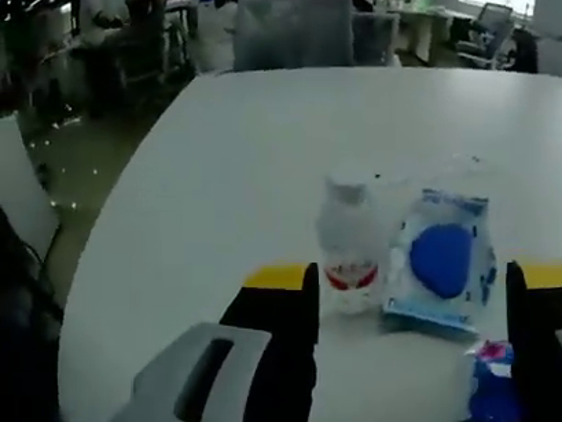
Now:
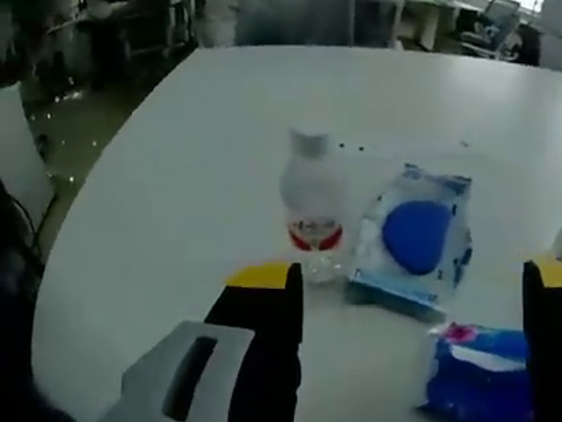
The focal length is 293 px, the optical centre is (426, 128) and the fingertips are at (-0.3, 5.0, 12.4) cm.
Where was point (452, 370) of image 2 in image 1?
[491, 386]
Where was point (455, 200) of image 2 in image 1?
[474, 221]
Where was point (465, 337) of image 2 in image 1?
[498, 353]
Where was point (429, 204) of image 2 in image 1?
[451, 227]
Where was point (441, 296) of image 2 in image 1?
[472, 316]
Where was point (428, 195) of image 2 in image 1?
[448, 218]
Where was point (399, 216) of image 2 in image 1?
[424, 242]
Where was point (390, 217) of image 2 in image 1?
[416, 243]
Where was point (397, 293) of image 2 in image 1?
[431, 319]
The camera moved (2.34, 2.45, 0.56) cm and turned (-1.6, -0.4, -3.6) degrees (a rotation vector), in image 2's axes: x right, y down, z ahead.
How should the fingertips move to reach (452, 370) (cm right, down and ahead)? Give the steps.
Match in image 1: (491, 386)
Lens distortion: too large to triangulate
Depth by eye ≈ 17.9 cm
Right of the camera ≈ 2.2 cm
Down from the camera ≈ 19.9 cm
Offset = (right, down, depth) − fingertips = (2.2, 19.9, 17.9) − (-0.3, 5.0, 12.4) = (2.5, 14.9, 5.5) cm
If I closed now, would that point be between the fingertips? no
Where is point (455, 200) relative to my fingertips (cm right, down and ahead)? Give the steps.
Match in image 1: (474, 221)
Lens distortion: too large to triangulate
Depth by eye ≈ 38.0 cm
Right of the camera ≈ 3.9 cm
Down from the camera ≈ 9.5 cm
Offset = (right, down, depth) − fingertips = (3.9, 9.5, 38.0) − (-0.3, 5.0, 12.4) = (4.2, 4.5, 25.6) cm
If I closed now, would that point be between the fingertips? no
